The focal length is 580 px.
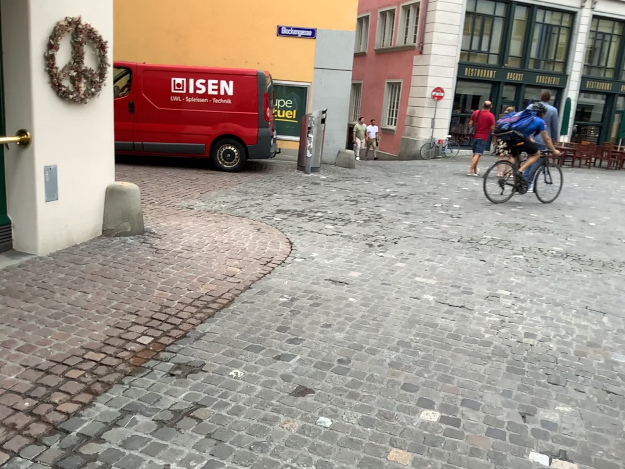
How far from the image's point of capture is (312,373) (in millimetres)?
3125

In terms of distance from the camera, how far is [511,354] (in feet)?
11.5

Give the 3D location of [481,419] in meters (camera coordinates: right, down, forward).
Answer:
(0.80, 0.88, 2.75)

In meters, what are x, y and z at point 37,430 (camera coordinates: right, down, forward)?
(-1.19, 0.85, 2.48)

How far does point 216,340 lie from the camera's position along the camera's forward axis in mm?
3497

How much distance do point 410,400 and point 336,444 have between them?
56cm

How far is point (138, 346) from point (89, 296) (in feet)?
2.88

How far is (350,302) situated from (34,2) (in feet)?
10.7

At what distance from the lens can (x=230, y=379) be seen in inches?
119

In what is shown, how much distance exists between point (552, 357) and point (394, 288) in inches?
54.3

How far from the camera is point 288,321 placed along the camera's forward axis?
3833mm

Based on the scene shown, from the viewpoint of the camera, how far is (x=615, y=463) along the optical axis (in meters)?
2.48

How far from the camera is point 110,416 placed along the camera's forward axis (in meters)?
2.61

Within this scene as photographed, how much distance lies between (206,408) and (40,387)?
2.80 feet

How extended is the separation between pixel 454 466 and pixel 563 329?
6.37 ft

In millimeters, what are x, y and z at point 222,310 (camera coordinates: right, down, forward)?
(-621, 526, 3981)

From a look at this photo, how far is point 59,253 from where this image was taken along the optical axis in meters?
4.84

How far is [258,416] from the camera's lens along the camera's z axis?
268 centimetres
